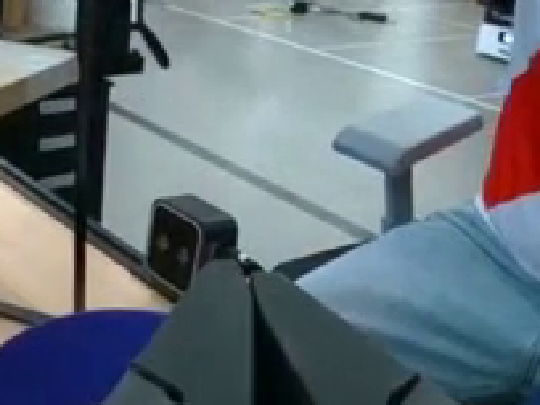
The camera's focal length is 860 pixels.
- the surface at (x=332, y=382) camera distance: 3.0 inches
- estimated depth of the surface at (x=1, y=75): 13.8 inches
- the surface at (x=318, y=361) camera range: 3.1 inches
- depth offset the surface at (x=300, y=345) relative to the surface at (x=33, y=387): -9.8 inches
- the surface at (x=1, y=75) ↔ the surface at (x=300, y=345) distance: 11.8 inches
